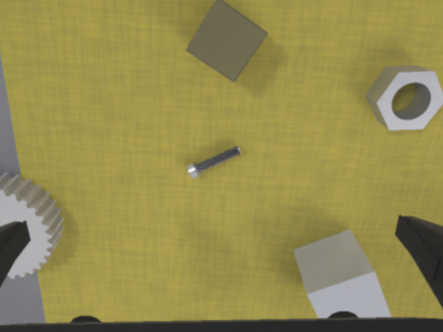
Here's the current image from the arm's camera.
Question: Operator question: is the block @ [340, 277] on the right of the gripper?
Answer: yep

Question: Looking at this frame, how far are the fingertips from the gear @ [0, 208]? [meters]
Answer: 0.122 meters

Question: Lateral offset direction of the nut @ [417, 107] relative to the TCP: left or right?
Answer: right

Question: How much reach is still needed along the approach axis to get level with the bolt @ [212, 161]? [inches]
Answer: 2.8 inches

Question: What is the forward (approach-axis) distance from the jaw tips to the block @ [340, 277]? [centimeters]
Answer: 4.8 centimeters

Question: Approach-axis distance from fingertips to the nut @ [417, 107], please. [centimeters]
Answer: 6.9 centimeters

